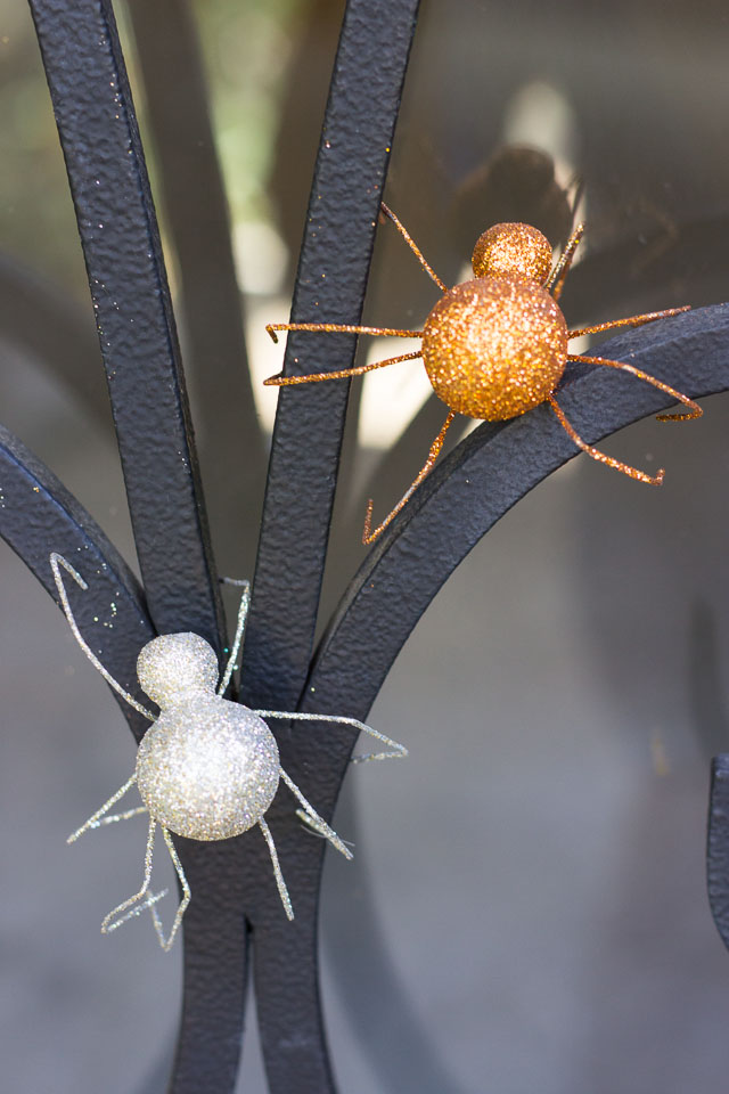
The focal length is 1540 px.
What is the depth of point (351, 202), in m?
0.372
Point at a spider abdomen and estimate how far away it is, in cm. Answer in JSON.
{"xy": [494, 347], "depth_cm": 36.1}
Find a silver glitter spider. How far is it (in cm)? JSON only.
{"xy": [201, 757], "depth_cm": 37.6}
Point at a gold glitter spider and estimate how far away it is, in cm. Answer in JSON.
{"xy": [497, 342], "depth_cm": 36.1}
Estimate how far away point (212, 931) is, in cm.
43.8
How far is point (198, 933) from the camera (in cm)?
43.8
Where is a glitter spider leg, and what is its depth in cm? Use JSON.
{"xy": [76, 633], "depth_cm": 39.4}
